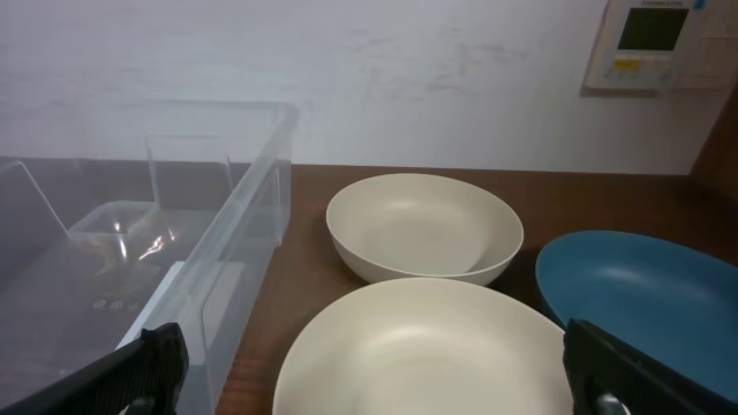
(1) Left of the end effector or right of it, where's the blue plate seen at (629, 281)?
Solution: I'd say right.
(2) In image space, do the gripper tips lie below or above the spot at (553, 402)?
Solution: The gripper tips appear above the spot at (553, 402) in the photo.
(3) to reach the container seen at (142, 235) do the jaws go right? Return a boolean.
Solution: false
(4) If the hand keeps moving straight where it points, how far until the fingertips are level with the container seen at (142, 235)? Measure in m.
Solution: 0.297 m in the pointing direction.
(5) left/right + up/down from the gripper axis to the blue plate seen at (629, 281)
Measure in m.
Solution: It's 0.263 m to the right and 0.153 m down.
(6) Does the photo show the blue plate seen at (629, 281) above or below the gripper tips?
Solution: The blue plate seen at (629, 281) appears above the gripper tips in the photo.
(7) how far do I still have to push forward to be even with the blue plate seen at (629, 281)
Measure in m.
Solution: Roughly 0.238 m.
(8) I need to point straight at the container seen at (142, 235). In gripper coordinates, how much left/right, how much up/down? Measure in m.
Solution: The in-plane displacement from the gripper axis to the container seen at (142, 235) amounts to 0.256 m to the left and 0.135 m down.
